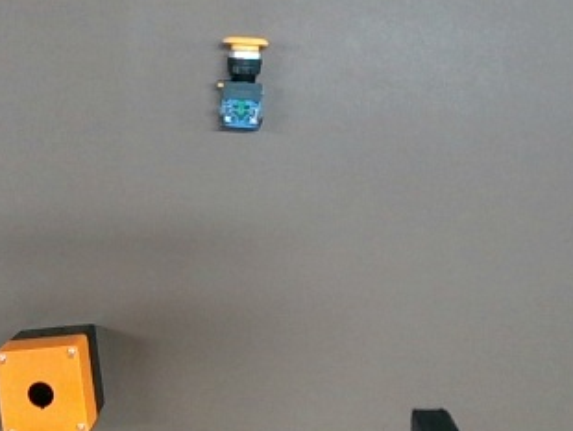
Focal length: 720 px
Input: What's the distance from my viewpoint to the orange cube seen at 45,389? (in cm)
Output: 59.8 cm or so.
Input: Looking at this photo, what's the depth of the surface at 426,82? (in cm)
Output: Maybe 62.7 cm.
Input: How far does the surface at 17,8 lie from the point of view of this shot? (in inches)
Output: Somewhere near 23.8 in.
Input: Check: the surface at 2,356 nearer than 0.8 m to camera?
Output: Yes.
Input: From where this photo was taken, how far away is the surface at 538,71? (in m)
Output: Depth: 0.629 m.
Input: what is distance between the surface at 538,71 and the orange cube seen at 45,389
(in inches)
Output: About 19.8 in apart.
